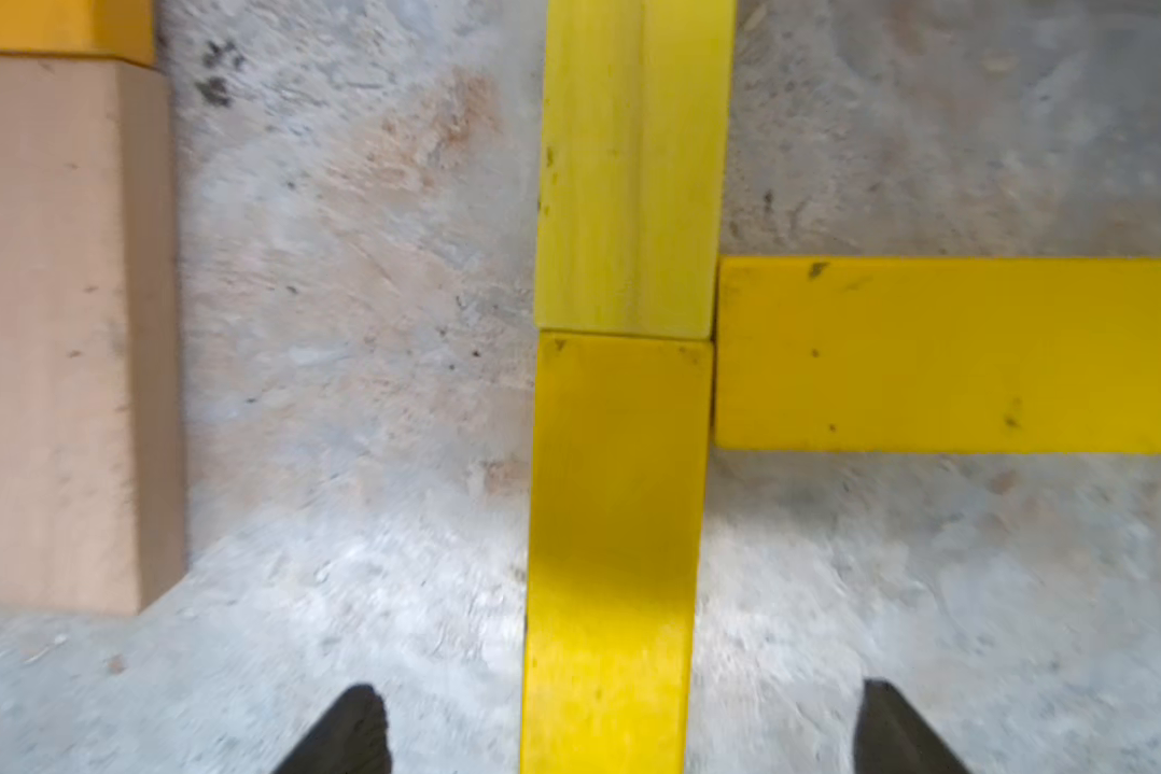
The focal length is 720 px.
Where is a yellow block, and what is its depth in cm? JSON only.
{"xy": [609, 602], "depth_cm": 12.7}
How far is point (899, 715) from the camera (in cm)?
8.5
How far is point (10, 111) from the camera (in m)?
0.121
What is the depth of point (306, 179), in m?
0.137
